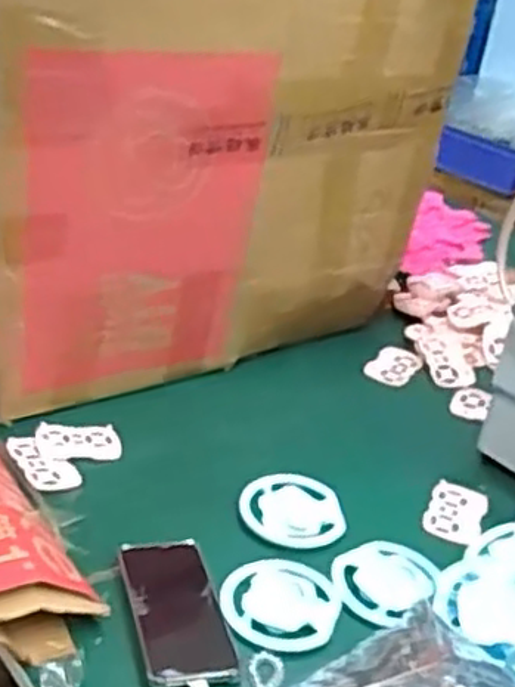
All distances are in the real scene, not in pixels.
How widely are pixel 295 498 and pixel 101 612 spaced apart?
0.259m

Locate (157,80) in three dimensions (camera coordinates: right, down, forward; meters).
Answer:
(-0.096, -0.247, 0.869)

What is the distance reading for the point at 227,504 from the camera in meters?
0.891

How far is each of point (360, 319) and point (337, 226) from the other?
7.35 inches

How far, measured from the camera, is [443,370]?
1.207 m

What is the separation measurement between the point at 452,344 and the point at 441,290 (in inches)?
5.92

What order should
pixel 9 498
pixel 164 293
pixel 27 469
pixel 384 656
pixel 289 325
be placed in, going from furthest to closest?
pixel 289 325, pixel 164 293, pixel 27 469, pixel 9 498, pixel 384 656

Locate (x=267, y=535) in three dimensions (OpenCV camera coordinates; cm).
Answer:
(1.0, 18.6, 87.1)

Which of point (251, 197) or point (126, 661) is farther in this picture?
point (251, 197)

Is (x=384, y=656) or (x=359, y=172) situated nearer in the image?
(x=384, y=656)

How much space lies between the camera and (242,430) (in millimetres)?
1008

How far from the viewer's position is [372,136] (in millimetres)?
1062

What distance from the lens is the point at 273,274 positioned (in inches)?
42.20

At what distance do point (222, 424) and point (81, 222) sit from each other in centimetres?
27.6

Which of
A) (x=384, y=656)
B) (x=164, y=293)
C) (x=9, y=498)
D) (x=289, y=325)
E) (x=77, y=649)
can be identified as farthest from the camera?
(x=289, y=325)

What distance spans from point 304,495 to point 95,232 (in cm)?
34.0

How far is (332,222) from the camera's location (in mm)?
1087

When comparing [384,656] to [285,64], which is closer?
[384,656]

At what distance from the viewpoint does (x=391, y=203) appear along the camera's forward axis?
1135 mm

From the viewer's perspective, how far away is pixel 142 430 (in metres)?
0.994

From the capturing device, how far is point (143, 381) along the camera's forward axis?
1056 millimetres

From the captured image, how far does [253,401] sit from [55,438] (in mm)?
237

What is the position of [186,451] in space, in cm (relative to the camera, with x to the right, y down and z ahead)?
(-7.7, 11.7, 97.1)
